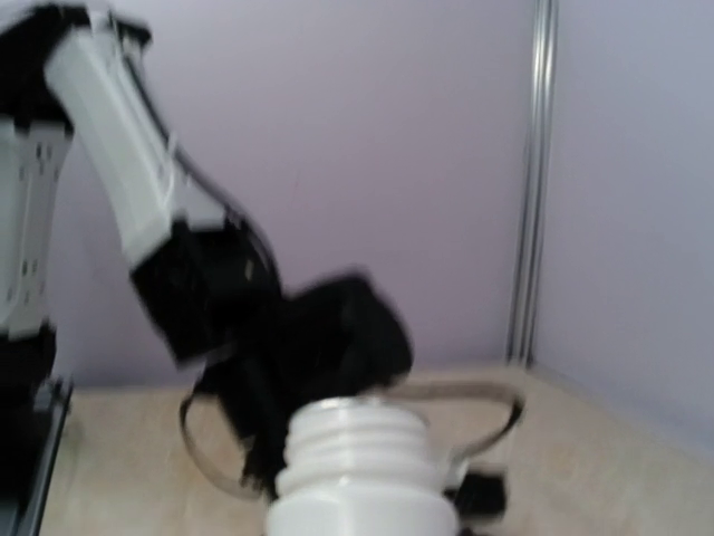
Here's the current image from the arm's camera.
Say the depth of the spot at (177, 82).
[A] 342 mm [B] 728 mm [C] 1547 mm [D] 3288 mm
B

how far away is the spot at (117, 303) from the camera in this shot
[A] 3094 mm [B] 747 mm [C] 367 mm [D] 1520 mm
B

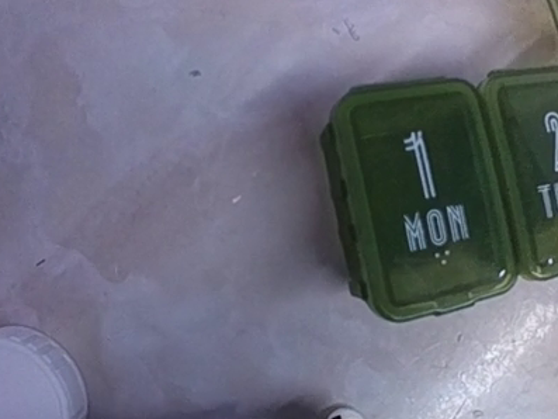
Say the depth of the spot at (544, 356).
[A] 105 mm [B] 197 mm [C] 371 mm [D] 697 mm
A

how far away is the spot at (86, 2) from the camera in this shot
[A] 196 mm [B] 105 mm
B

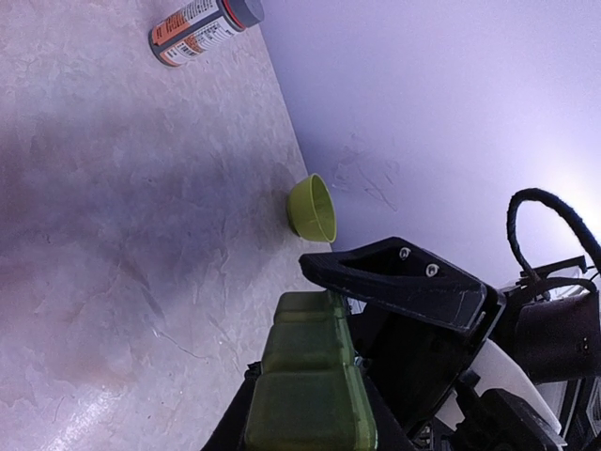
Say the depth of the spot at (260, 46).
[A] 181 mm [B] 323 mm [C] 1028 mm [D] 576 mm
D

how far away is the spot at (318, 237) from the camera in this shot
[A] 92 mm [B] 286 mm [C] 162 mm [D] 504 mm
D

